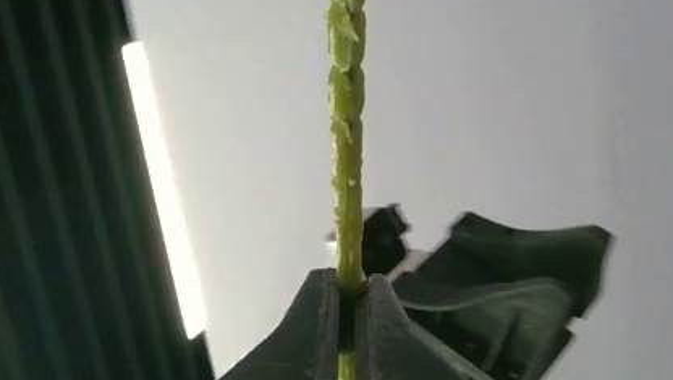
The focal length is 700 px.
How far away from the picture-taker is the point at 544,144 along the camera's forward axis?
76.5 cm

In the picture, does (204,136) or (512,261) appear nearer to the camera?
(512,261)

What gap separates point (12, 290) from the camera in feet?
6.67

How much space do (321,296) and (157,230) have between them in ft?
8.35

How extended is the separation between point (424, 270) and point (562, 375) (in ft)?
1.63

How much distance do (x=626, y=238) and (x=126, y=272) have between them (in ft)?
6.44

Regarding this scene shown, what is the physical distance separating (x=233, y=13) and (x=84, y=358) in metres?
1.70

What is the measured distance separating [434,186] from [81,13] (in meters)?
1.89

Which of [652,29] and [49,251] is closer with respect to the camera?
[652,29]

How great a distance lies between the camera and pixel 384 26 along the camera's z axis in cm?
79.2

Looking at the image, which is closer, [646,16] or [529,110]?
[646,16]

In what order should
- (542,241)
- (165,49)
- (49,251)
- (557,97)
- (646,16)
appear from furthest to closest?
(49,251)
(165,49)
(557,97)
(646,16)
(542,241)

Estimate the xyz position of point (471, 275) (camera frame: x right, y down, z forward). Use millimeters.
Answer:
(84, 53, 430)

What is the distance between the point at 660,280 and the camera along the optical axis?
2.499ft

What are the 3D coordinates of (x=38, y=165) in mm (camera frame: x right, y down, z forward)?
(-905, -73, 2156)

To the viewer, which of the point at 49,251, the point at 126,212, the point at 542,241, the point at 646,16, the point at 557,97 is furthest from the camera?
the point at 126,212

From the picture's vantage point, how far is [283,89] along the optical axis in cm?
85.2

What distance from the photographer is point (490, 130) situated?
782mm

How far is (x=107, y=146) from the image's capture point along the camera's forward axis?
2396 mm

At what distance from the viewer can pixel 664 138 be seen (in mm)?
715

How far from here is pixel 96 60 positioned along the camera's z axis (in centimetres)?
239.6

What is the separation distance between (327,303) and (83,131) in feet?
7.70

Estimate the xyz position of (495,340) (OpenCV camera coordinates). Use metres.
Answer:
(0.087, 0.082, 0.377)
